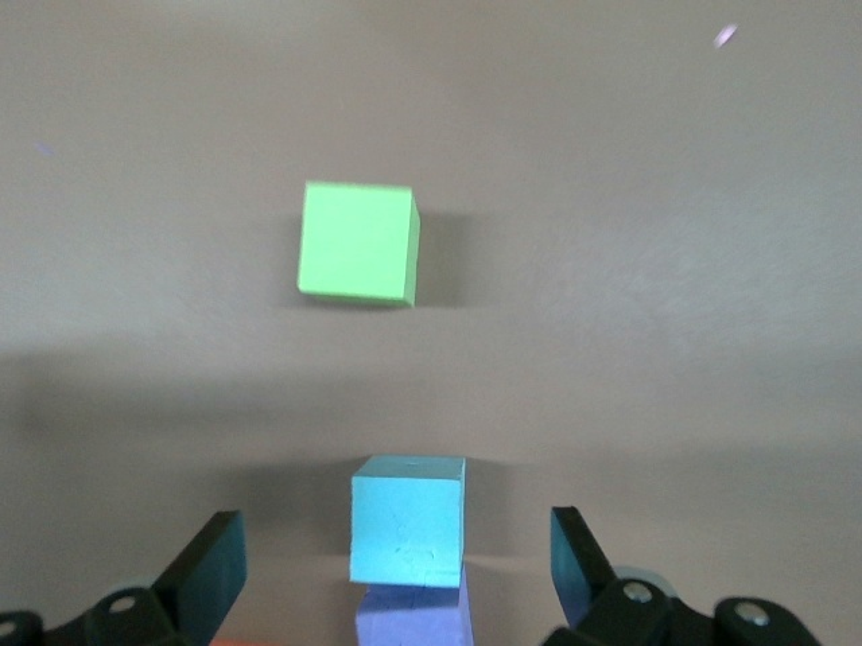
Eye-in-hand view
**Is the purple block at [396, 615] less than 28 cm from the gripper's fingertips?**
yes

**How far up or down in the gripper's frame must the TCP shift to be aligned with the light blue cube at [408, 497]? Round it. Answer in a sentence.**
In the tool frame, the vertical correction needed to align with the light blue cube at [408, 497] is 0.05 m down.

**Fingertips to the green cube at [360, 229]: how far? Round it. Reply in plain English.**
Straight-line range from the fingertips to the green cube at [360, 229]: 0.17 m.

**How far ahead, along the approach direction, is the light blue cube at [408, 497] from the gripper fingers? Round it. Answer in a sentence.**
Along the gripper's pointing direction, the light blue cube at [408, 497] lies ahead of the fingertips by 0.11 m.

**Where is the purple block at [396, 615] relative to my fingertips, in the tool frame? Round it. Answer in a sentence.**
In the gripper's frame, the offset from the fingertips to the purple block at [396, 615] is 0.01 m left, 0.11 m down and 0.11 m forward.

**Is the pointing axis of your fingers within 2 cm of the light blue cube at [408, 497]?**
no

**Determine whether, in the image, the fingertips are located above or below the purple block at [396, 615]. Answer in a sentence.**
The fingertips appear above the purple block at [396, 615] in the image.

